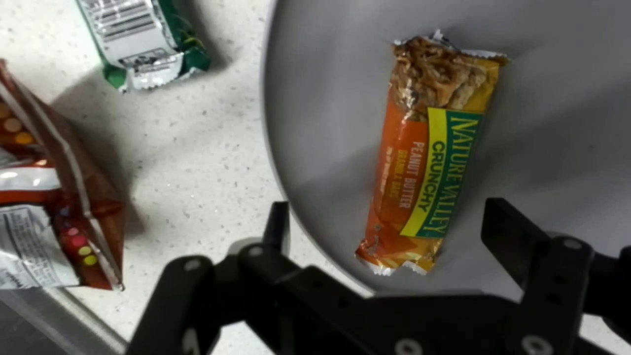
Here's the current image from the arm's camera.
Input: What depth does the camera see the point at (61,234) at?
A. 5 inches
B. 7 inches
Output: B. 7 inches
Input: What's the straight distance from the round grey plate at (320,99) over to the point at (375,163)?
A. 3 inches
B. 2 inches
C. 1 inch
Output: B. 2 inches
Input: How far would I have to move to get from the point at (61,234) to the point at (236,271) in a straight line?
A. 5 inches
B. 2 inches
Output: A. 5 inches
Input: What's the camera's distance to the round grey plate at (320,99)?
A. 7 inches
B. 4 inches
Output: A. 7 inches
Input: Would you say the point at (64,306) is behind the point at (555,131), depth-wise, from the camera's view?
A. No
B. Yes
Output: B. Yes
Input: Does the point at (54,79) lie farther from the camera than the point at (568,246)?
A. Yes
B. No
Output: A. Yes
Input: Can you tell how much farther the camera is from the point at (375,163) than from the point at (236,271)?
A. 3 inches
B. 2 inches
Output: A. 3 inches
